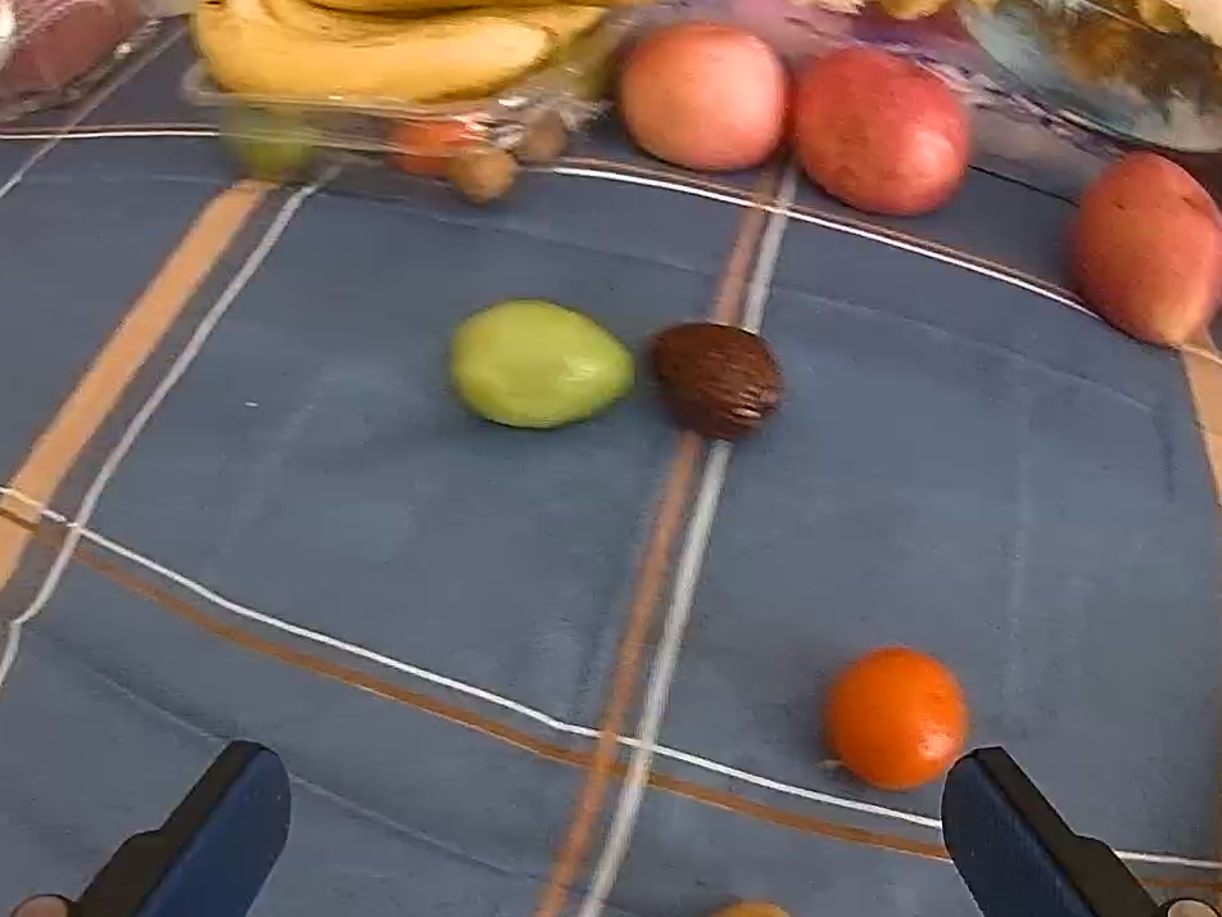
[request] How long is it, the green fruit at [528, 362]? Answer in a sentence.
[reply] The span of the green fruit at [528, 362] along its longest direction is 5.5 centimeters.
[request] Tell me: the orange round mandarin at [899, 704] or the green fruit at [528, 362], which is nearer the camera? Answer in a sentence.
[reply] Looking at the orange round mandarin at [899, 704] and the green fruit at [528, 362], what sits nearer the lens is the orange round mandarin.
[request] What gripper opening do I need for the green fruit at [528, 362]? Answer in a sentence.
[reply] The physical width of the green fruit at [528, 362] comes out to 3.8 centimeters.
